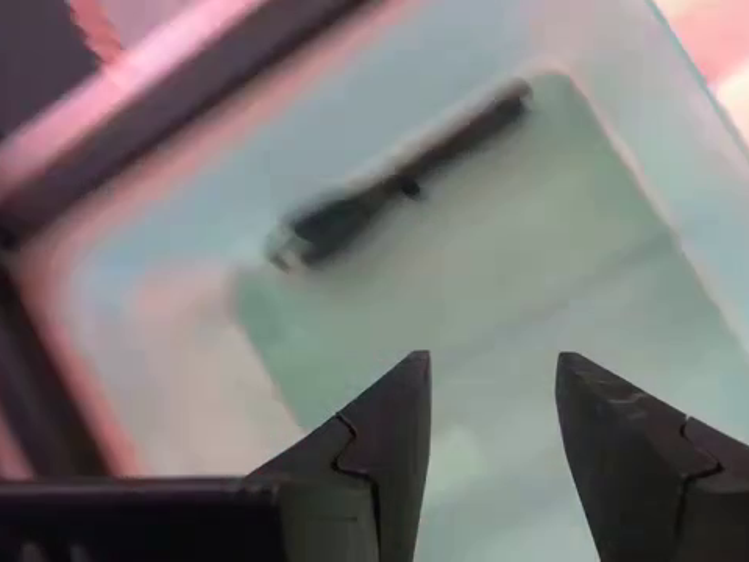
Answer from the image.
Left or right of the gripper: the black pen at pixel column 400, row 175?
left
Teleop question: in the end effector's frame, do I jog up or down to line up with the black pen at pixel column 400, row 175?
up
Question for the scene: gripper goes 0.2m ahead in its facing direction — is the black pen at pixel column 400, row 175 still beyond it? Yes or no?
no
